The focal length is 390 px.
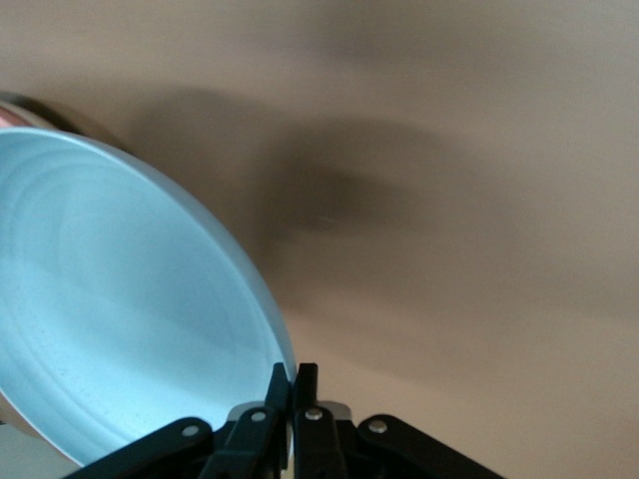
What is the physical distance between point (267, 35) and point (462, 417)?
0.322 m

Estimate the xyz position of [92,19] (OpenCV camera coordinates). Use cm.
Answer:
(-15.2, -14.7, 25.4)

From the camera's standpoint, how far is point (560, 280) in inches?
9.15

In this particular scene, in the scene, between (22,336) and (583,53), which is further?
(22,336)

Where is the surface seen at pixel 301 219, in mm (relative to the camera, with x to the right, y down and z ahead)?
(-15, -16, 277)

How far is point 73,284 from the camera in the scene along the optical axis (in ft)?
0.655

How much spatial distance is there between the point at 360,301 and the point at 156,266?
6.40 inches

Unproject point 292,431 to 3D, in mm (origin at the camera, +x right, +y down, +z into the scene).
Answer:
(-10, 65, 132)

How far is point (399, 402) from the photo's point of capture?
34.0cm

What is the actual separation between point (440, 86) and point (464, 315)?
0.154 meters

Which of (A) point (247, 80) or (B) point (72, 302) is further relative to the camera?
(A) point (247, 80)

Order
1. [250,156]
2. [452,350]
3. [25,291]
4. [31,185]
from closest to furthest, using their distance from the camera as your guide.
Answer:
1. [31,185]
2. [25,291]
3. [250,156]
4. [452,350]

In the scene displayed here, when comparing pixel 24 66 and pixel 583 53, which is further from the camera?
pixel 24 66

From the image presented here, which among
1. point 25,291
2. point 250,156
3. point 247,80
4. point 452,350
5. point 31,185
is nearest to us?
point 31,185

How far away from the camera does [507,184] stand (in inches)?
8.49

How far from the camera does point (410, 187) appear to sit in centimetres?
23.6

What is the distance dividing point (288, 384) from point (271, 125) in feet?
0.551

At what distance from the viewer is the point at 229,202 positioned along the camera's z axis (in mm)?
292

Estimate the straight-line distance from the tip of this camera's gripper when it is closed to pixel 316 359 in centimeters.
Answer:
19.2

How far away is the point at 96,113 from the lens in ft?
0.961

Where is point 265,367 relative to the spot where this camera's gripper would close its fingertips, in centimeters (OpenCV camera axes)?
(-1.5, -0.2, 1.3)

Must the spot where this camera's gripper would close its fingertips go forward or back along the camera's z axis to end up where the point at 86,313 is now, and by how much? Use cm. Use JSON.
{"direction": "forward", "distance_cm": 4.2}

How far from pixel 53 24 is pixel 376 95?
23.3cm

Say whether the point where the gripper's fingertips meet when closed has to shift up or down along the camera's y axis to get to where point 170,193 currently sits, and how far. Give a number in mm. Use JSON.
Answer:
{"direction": "up", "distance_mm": 77}

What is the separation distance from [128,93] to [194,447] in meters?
0.257

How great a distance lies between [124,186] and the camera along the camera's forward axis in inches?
6.21

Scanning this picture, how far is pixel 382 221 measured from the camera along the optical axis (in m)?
0.254
